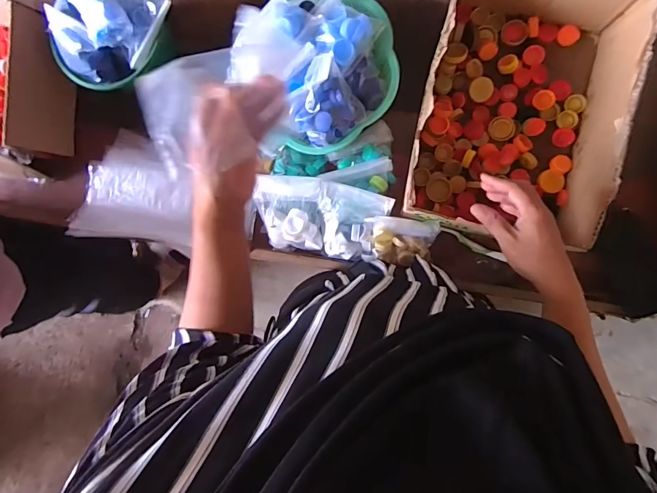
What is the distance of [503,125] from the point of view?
25.26 inches

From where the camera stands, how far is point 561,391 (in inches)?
10.42

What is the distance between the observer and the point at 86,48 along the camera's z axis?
1.963 ft

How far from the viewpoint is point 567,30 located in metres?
0.631

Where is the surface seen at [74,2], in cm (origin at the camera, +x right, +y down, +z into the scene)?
(-40.7, -39.1, 61.6)

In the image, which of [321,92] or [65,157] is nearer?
[321,92]

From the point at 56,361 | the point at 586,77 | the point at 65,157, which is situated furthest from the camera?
the point at 56,361

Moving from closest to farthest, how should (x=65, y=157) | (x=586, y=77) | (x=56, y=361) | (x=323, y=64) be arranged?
(x=323, y=64) < (x=586, y=77) < (x=65, y=157) < (x=56, y=361)

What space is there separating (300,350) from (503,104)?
0.569m

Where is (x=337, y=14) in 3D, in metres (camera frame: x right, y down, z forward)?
(0.014, -0.347, 0.581)

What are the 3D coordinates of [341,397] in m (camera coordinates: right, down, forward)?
(0.008, 0.093, 0.247)

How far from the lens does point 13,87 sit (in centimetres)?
62.5

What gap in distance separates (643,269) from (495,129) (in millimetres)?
309

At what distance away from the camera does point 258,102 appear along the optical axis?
1.250 ft

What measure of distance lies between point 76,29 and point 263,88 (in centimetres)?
46.4

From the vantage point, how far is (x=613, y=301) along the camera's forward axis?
62.8cm

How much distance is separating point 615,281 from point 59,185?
992 millimetres

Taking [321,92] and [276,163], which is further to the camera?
[276,163]

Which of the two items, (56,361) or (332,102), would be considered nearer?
(332,102)

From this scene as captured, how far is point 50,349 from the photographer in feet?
5.078

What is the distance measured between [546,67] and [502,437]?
0.616m

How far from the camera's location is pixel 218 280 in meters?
0.438

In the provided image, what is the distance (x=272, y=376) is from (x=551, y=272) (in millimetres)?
321
